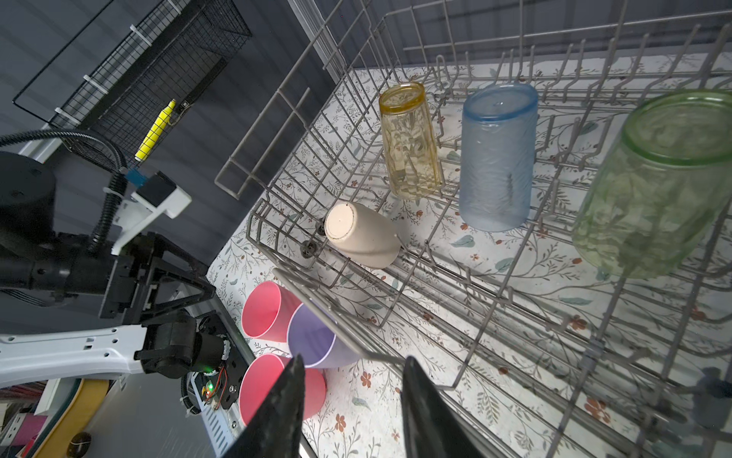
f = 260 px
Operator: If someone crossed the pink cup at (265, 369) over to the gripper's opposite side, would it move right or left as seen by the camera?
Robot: right
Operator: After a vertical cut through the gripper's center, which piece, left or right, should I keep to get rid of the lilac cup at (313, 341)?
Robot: right
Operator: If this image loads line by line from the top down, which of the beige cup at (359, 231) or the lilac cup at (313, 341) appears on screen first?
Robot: the beige cup
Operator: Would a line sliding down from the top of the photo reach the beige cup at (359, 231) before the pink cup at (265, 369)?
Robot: yes
